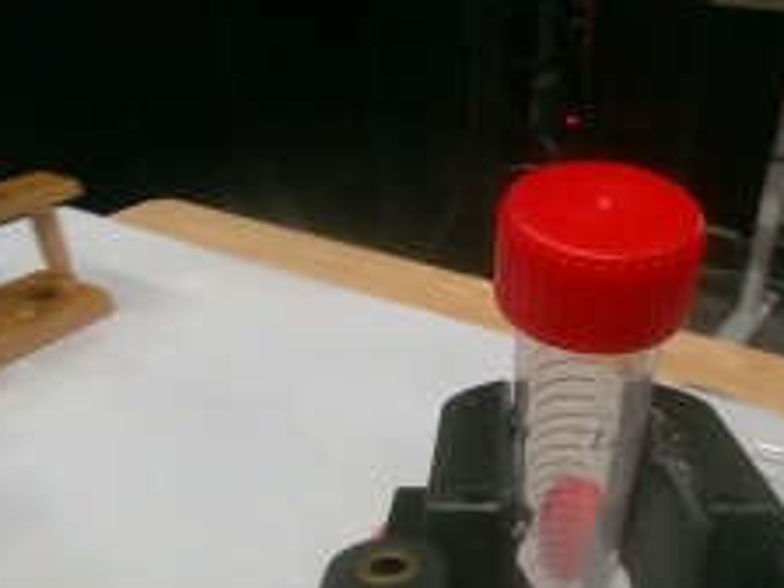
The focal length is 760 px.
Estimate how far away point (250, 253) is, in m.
0.613
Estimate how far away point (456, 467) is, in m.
0.080
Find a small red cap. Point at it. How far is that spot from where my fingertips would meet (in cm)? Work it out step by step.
Where the fingertips would meet: pixel (556, 452), depth ≈ 11.2 cm
Small red cap: pixel (596, 222), depth ≈ 6.0 cm
Ahead = object depth - fingertip depth = 6.0 - 11.2 = -5.2 cm
Right of the fingertips ≈ -0.1 cm
Down from the fingertips ≈ -2.1 cm
Total distance = √(ahead² + right² + down²) = √((-5.2)² + (-0.1)² + (-2.1)²) = 5.6 cm
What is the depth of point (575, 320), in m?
0.061
